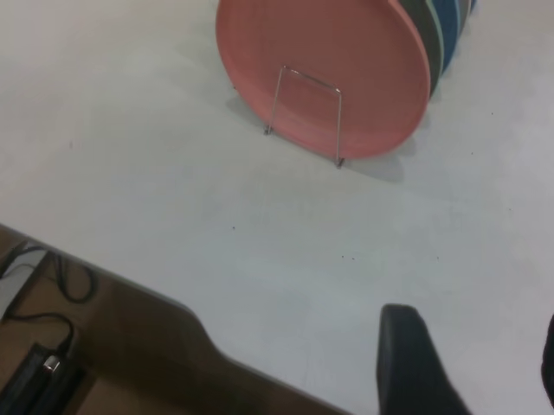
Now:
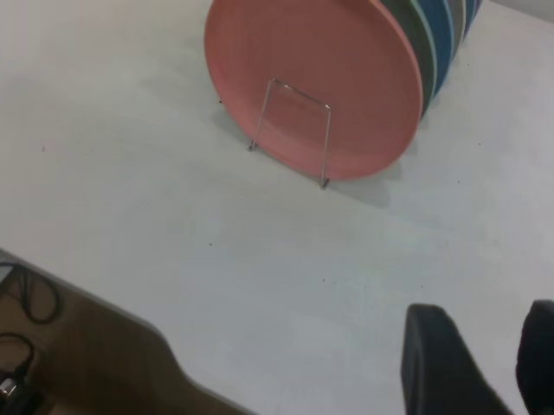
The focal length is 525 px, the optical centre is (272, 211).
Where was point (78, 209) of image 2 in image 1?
[108, 200]
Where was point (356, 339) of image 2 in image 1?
[374, 310]
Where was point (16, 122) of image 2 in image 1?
[43, 120]
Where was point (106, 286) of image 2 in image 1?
[140, 271]
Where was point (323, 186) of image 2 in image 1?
[338, 165]
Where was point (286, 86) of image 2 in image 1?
[296, 72]
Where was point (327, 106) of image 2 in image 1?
[338, 90]
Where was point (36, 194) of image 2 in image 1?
[69, 188]
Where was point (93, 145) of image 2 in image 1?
[118, 138]
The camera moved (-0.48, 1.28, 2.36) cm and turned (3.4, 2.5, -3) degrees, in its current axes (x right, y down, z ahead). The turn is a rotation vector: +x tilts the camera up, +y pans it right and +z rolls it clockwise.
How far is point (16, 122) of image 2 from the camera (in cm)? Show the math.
Same point in image 1: (43, 120)
Lens distortion: small
Without the rotation = (43, 120) rotated by (-3.4, -2.5, 3) degrees = (22, 138)
Shift in y = 138 - 122 = 16 px
Pixels from centre = 138 - 211 = -73 px
Depth = (focal length * move down - pixels from centre * move ahead) / shift = (525 * 1.28 - (-73) * 2.36) / 16 = (672 - (-172.28)) / 16 = 844.28 / 16 = 52.8 cm
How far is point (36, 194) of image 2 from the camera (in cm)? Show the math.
Same point in image 1: (69, 188)
Lens distortion: small
Without the rotation = (69, 188) rotated by (-3.4, -2.5, 3) degrees = (43, 208)
Shift in y = 208 - 194 = 14 px
Pixels from centre = 208 - 211 = -3 px
Depth = (focal length * move down - pixels from centre * move ahead) / shift = (525 * 1.28 - (-3) * 2.36) / 14 = (672 - (-7.08)) / 14 = 679.08 / 14 = 48.5 cm
